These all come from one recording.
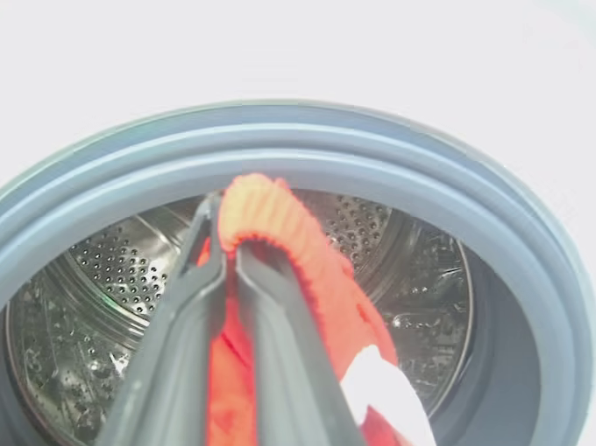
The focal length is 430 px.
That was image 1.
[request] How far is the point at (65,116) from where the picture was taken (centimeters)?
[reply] 14.5 cm
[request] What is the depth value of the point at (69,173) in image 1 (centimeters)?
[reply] 15.4 cm
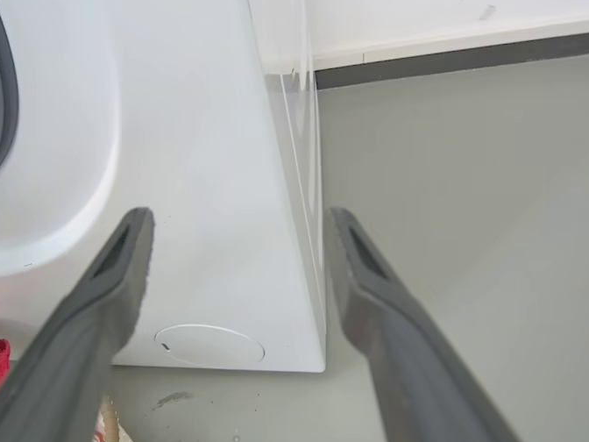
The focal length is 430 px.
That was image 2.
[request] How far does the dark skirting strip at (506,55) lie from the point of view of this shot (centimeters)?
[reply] 81.4 cm
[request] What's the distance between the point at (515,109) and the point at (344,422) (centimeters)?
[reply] 57.6 cm
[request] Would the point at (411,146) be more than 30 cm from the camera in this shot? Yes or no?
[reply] Yes
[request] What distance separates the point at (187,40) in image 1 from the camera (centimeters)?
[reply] 14.2 cm
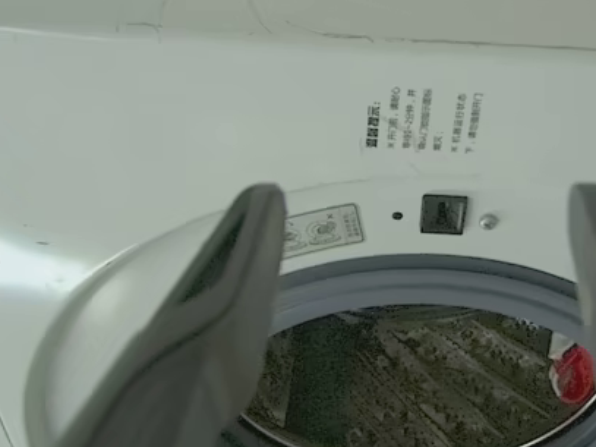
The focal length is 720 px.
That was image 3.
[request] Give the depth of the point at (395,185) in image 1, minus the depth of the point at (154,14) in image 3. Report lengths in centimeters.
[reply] -11.4 cm
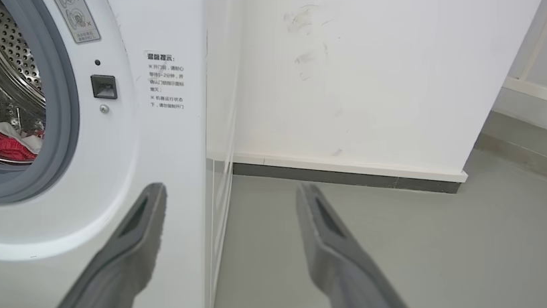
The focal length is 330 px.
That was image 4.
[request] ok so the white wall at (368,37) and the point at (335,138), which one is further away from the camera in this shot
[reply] The point at (335,138)
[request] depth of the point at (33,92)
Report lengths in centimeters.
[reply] 67.1 cm
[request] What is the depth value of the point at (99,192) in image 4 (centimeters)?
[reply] 35.4 cm
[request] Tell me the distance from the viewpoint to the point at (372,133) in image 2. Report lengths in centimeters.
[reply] 77.1 cm
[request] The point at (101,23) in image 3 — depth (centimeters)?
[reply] 28.3 cm
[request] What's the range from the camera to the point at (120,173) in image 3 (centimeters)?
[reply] 32.4 cm
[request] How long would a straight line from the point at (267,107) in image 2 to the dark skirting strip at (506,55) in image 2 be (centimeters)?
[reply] 75.1 cm
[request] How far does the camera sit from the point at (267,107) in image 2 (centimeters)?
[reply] 22.1 cm
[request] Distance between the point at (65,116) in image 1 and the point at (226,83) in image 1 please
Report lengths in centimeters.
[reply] 6.0 cm
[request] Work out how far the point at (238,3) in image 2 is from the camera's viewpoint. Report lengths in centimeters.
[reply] 17.9 cm
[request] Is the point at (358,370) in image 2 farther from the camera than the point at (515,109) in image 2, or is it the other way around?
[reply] The point at (515,109) in image 2
